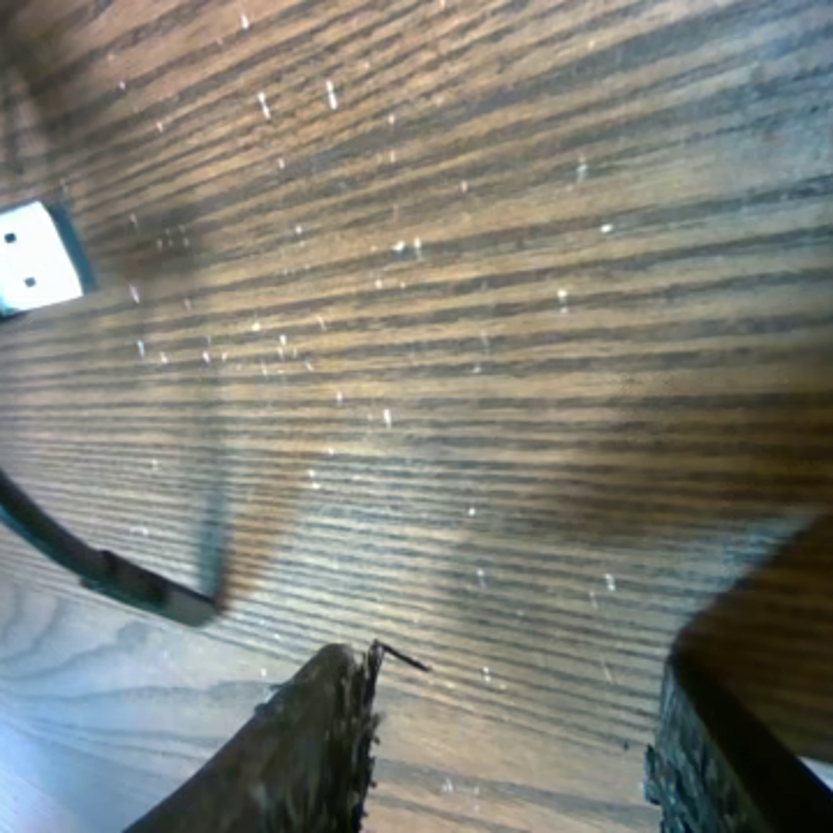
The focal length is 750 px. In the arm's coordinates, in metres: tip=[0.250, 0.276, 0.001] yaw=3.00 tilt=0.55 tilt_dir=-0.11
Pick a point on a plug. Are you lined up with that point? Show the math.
Plug: pixel (19, 253)
Spot straight below the gripper: (570, 633)
Offset right in the picture ~ -0.100 m
Offset up in the picture ~ 0.043 m
Picture right, in the arm's axes = (cos(yaw), sin(yaw)) = (cos(3.00), sin(3.00)) = (-0.990, 0.141)
Picture up, in the arm's axes = (-sin(yaw), cos(yaw)) = (-0.141, -0.990)
Move = offset right * picture right + offset up * picture up = -0.100 * (-0.990, 0.141) + 0.043 * (-0.141, -0.990) = (0.093, -0.057) m
Target = tip + move = (0.250, 0.276) + (0.093, -0.057) = (0.343, 0.219) m
Length of the move = sqrt(0.093**2 + (-0.057)**2) = 0.109 m
Lined up (within 0.02 m)? 0.109 >= 0.02, so no
